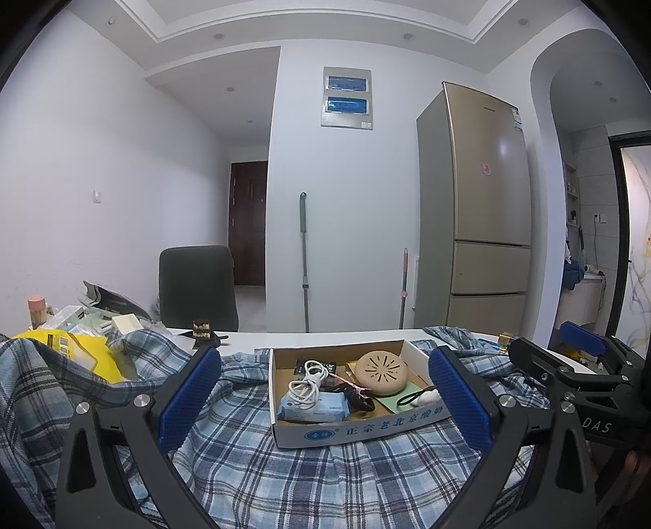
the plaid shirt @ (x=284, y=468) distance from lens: 19.5 cm
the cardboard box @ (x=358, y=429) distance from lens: 23.1 cm
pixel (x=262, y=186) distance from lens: 390.3 cm
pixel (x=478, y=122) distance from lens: 89.8 cm
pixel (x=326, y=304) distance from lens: 155.0 cm
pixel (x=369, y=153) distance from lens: 141.4 cm
